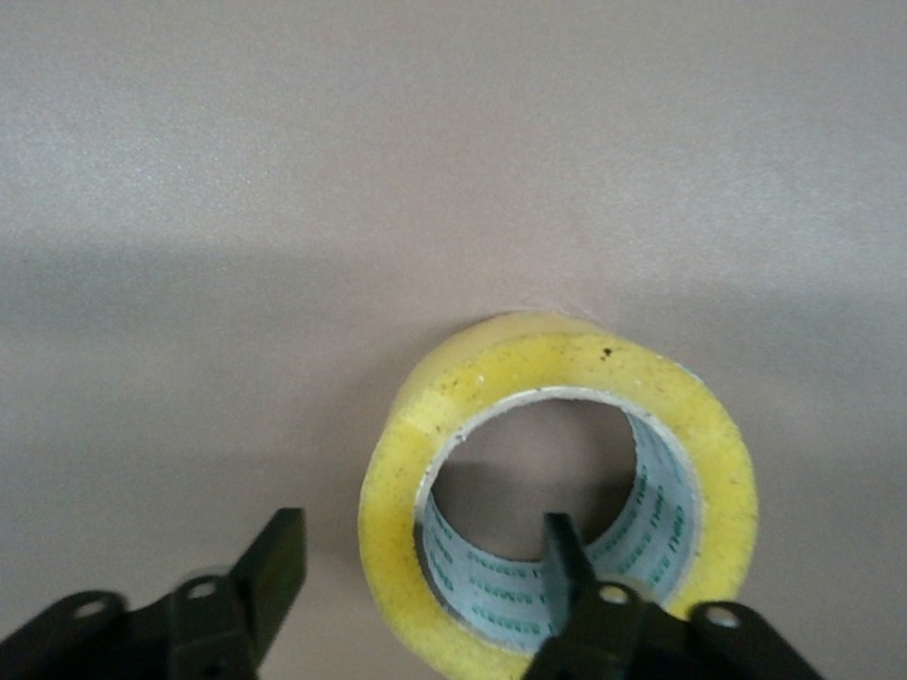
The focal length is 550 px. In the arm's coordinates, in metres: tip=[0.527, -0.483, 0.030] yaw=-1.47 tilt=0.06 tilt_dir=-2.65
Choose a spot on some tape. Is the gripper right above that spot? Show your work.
Tape: pixel (468, 608)
Spot straight below the gripper: (423, 553)
Offset right in the picture ≈ 0.013 m
Offset up in the picture ≈ -0.012 m
Picture right, in the arm's axes = (cos(yaw), sin(yaw)) = (cos(-1.47), sin(-1.47)) = (0.101, -0.995)
Picture up, in the arm's axes = (-sin(yaw), cos(yaw)) = (0.995, 0.101)
Move = offset right × picture right + offset up × picture up = 0.013 × (0.101, -0.995) + (-0.012) × (0.995, 0.101) = (-0.011, -0.014) m
New position = tip + move = (0.527, -0.483) + (-0.011, -0.014) = (0.516, -0.497) m
Length of the move = √((-0.011)² + (-0.014)²) = 0.018 m
Lined up (within 0.02 m)? 0.018 < 0.02, so yes
